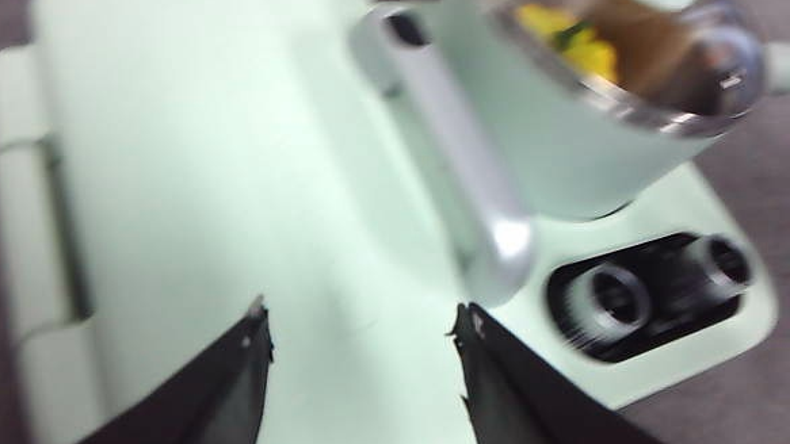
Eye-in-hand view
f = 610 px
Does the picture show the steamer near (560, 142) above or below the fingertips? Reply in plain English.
The steamer near (560, 142) appears above the fingertips in the picture.
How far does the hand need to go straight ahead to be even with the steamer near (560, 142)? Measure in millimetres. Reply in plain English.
Along the tool axis, the steamer near (560, 142) sits beyond the tool tip by 168 mm.
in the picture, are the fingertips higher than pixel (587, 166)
No.
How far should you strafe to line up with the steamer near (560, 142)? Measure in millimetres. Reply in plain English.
The lateral move that lines the hand up with the steamer near (560, 142) is 88 mm to the right.
